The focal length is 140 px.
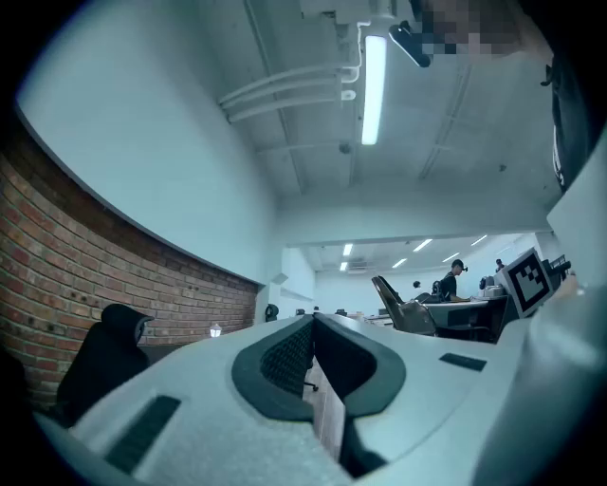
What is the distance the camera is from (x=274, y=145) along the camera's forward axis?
69.78 inches

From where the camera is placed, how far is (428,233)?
80.32 inches

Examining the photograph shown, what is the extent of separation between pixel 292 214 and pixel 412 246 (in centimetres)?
411.7

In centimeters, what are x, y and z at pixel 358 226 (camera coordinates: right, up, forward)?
(84.9, 28.1, 229.0)

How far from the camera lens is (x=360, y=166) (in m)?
2.36

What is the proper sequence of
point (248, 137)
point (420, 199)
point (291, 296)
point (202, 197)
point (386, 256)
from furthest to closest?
point (386, 256)
point (291, 296)
point (420, 199)
point (248, 137)
point (202, 197)

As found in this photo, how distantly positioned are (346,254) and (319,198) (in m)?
2.76

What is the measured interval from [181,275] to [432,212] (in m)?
3.62

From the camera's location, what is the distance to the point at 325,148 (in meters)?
1.99

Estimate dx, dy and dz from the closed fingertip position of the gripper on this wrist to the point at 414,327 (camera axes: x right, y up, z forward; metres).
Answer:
(0.134, -0.059, 0.038)

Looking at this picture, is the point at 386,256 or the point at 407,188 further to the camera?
the point at 386,256

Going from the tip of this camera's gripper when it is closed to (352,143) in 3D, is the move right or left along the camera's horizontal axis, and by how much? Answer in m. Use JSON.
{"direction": "right", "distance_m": 0.551}

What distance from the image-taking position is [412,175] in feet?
7.80

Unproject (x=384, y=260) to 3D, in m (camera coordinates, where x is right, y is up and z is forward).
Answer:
(2.956, -0.665, 5.117)

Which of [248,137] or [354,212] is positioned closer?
[248,137]

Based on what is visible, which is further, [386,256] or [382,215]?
[386,256]

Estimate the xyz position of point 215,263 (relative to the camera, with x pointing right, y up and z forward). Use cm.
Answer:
(-78.5, -17.2, 109.8)

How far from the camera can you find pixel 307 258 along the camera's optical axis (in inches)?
198.36

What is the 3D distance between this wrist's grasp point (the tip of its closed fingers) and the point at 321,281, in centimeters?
557.9

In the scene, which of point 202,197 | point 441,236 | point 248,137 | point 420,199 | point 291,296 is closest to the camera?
point 202,197

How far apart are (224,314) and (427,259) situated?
6.38m

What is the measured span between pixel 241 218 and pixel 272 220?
0.92 m

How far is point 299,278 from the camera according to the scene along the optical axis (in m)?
4.00

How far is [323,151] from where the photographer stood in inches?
80.31

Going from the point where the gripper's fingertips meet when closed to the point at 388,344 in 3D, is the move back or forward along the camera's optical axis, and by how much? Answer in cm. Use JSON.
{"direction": "back", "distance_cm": 5.4}

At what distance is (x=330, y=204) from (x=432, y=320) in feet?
8.38

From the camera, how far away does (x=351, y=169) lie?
226.2 cm
